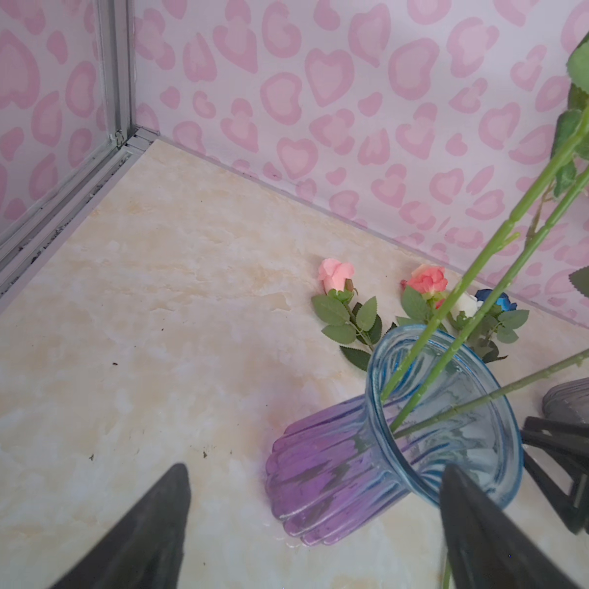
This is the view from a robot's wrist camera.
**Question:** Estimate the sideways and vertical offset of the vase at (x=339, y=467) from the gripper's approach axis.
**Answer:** 0.021 metres right, then 0.117 metres down.

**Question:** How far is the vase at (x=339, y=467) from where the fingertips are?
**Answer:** 0.152 metres.

